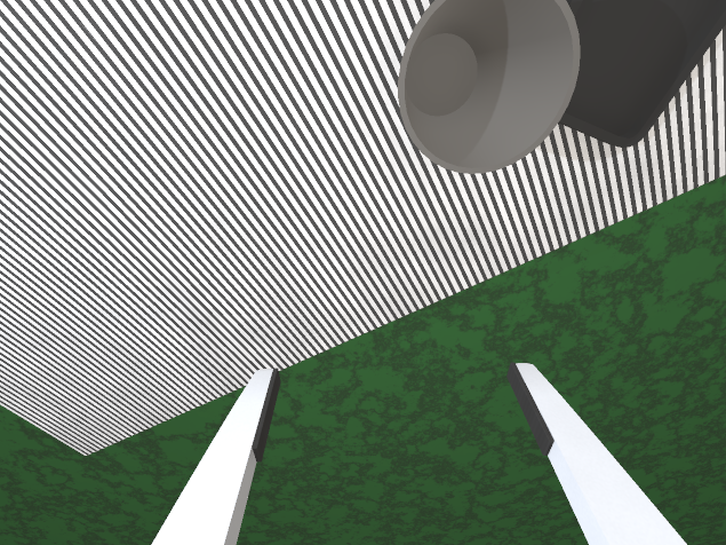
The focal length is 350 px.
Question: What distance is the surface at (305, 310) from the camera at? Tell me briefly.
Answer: Around 35.8 cm.

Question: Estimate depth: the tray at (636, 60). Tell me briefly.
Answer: 24.6 cm.

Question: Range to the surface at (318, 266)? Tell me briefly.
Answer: About 33.1 cm.

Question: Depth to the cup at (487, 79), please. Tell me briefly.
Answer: Close to 23.5 cm.

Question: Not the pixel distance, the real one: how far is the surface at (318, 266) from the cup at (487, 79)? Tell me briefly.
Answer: Roughly 20.1 cm.

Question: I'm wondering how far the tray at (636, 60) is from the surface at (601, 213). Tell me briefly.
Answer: Roughly 11.7 cm.

